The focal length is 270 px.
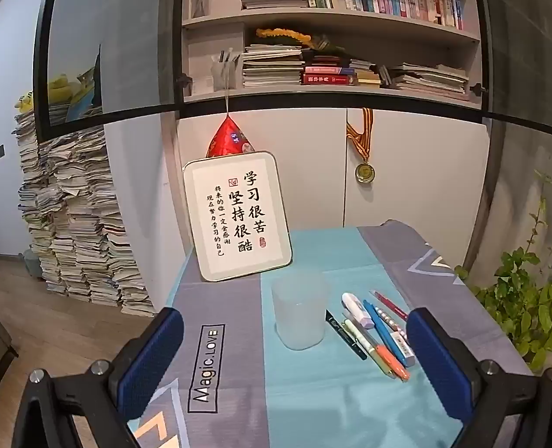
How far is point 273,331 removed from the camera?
38.9 cm

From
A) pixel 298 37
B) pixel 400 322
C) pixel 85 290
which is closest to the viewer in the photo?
pixel 400 322

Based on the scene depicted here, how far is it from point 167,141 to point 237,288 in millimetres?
515

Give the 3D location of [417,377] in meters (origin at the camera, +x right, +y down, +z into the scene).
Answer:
(0.185, 0.205, 0.276)

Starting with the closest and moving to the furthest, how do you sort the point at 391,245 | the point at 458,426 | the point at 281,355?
the point at 458,426 < the point at 281,355 < the point at 391,245

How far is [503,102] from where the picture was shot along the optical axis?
598 millimetres

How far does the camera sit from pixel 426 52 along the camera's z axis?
802 mm

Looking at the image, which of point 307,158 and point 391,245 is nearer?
point 391,245

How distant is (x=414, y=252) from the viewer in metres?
0.551

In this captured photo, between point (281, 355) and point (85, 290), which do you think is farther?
point (85, 290)

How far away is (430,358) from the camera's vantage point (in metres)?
0.077

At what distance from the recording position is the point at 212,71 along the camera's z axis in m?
0.723

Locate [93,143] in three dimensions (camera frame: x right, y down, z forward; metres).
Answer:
(-0.691, -0.304, 0.800)

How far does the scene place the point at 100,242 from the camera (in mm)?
1003

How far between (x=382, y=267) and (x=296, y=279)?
0.239 meters

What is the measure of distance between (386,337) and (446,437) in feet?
0.582

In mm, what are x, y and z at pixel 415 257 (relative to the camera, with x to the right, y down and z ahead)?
(307, 74, 532)

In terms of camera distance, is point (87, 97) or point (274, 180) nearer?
point (274, 180)

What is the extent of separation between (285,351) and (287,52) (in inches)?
30.78

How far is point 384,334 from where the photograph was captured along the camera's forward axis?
1.122ft

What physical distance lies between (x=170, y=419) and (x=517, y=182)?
1120mm

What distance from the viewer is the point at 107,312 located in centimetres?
111.1

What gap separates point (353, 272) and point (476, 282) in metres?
0.813
